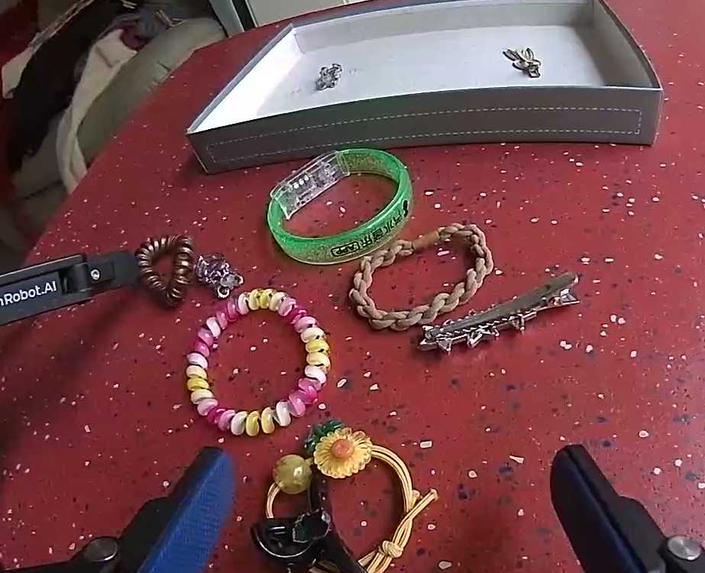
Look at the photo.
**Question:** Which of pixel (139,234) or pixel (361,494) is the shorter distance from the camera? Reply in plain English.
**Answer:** Pretty sure it's pixel (361,494).

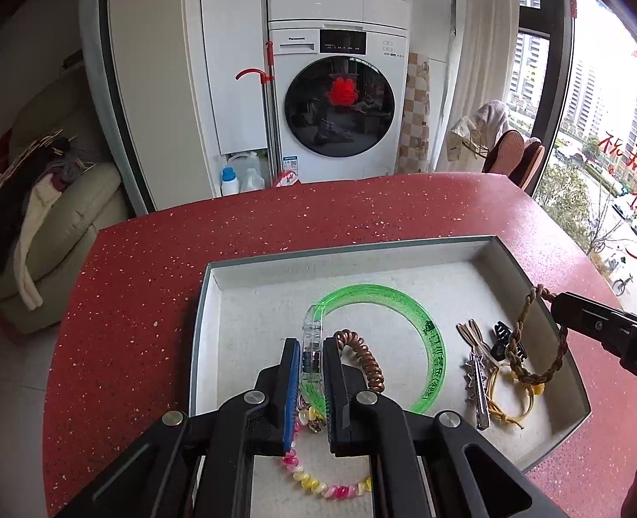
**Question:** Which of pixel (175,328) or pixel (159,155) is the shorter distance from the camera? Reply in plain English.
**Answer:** Pretty sure it's pixel (175,328).

